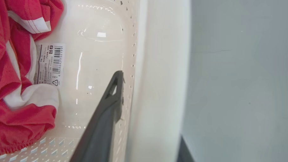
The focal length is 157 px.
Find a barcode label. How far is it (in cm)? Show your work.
Pixel: (50, 64)
Edges: (50, 84), (51, 43)
Apparent size = √((51 - 50)² + (84 - 43)²) = 41 px
Physical size ≈ 4.8 cm
Distance = focal length · physical size / apparent size = 157 · 4.8 / 41 = 18.4 cm
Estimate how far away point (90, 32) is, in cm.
18.9
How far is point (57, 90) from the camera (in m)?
0.181
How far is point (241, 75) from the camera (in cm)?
20.1
